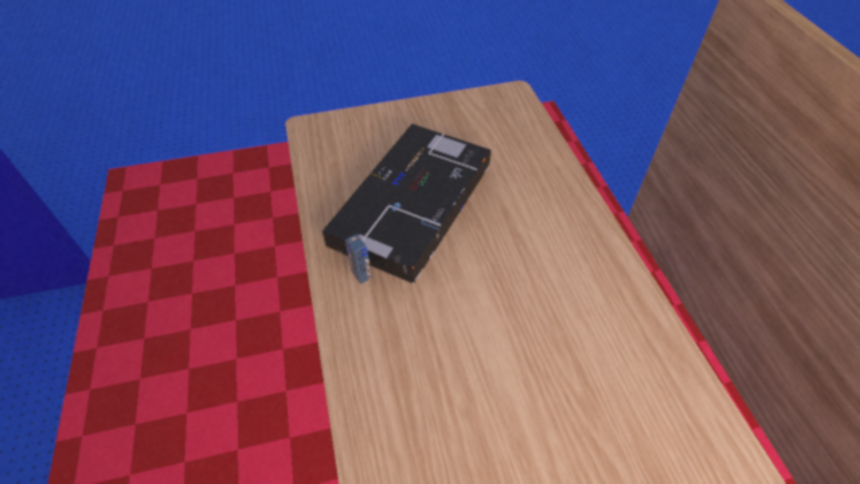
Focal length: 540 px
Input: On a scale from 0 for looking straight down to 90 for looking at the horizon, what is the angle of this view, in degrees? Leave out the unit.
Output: 39
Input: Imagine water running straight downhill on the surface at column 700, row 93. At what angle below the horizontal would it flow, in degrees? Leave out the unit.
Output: 90
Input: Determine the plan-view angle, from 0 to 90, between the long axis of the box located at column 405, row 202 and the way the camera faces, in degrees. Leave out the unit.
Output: 27
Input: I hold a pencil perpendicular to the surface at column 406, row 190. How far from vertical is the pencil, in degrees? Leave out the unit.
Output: 0
